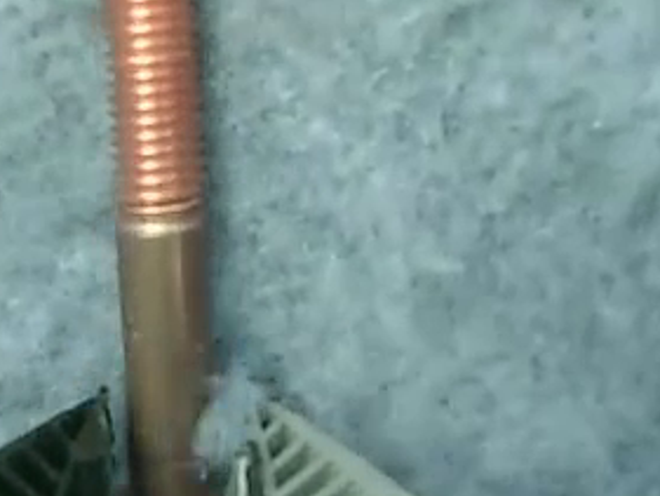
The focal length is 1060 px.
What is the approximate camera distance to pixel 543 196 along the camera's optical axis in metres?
0.118

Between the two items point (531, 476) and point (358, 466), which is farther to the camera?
point (531, 476)

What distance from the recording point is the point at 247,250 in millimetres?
118

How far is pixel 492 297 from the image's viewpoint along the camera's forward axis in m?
0.122

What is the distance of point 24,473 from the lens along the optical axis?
0.108m

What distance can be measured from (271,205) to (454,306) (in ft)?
0.078

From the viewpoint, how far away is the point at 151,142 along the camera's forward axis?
10.3 cm

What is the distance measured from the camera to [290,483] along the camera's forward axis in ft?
0.344

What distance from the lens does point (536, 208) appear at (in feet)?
0.390

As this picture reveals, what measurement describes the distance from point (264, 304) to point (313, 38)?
3.0cm

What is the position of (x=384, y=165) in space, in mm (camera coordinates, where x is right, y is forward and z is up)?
(6, 116, 9)

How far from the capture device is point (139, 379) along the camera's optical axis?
0.361 ft

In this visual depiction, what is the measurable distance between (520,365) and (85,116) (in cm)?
5.6

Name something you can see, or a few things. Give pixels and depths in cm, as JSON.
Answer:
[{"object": "grey carpet", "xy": [595, 165], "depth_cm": 11.8}, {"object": "bolt", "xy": [156, 236], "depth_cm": 10.5}]

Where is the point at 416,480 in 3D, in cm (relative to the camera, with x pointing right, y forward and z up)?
(1.0, 12.9, -2.8)
